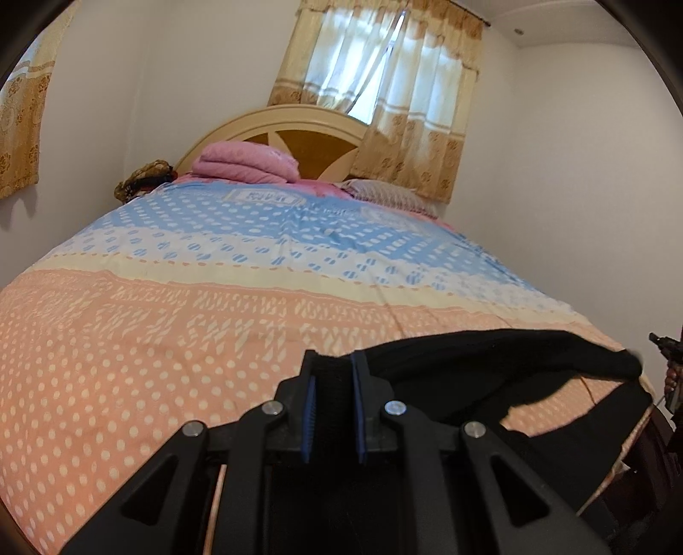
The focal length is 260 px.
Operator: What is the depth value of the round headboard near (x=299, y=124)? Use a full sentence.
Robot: From where the picture was taken, the round headboard near (x=299, y=124) is about 4.8 feet away.
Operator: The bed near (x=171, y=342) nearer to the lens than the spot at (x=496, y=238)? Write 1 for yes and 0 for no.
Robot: 1
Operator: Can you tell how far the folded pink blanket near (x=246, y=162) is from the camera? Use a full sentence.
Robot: In this image, the depth of the folded pink blanket near (x=246, y=162) is roughly 3.9 feet.
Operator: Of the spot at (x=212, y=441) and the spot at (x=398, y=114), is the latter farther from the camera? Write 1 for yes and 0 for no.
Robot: 1
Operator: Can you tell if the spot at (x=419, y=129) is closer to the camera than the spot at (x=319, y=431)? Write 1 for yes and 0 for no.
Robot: 0
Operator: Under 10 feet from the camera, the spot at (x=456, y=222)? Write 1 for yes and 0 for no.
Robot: 1
